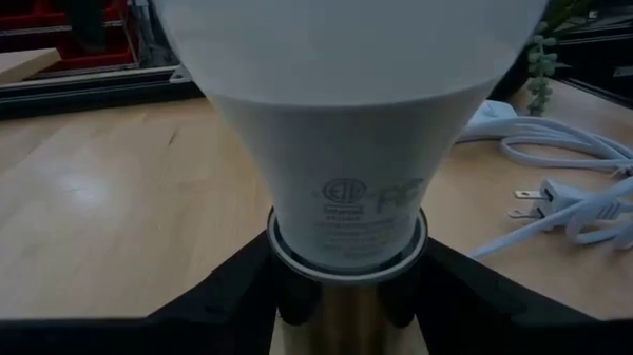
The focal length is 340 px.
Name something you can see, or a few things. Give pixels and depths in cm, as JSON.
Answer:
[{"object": "brass socket stem", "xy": [346, 335], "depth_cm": 8.0}]

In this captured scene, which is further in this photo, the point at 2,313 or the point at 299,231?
the point at 2,313

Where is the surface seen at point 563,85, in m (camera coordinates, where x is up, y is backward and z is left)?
(0.093, -0.351, -0.252)

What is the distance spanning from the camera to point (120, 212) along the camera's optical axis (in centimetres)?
21.7

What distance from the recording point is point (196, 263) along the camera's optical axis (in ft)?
0.573

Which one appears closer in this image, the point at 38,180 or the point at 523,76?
the point at 38,180

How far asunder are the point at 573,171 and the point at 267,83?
24.8 cm

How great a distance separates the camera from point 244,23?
4.4 centimetres

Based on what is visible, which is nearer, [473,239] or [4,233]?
[473,239]

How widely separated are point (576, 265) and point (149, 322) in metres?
0.188

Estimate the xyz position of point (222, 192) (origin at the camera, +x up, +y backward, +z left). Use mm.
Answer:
(-10, -228, 63)

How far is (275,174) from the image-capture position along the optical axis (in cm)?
6.3

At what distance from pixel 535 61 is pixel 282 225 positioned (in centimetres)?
33.0

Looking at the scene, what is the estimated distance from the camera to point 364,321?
0.078m

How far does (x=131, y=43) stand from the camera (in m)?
1.978

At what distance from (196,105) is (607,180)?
14.09 inches

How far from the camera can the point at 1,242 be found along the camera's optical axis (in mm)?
198

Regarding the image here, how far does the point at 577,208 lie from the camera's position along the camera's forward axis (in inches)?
6.71
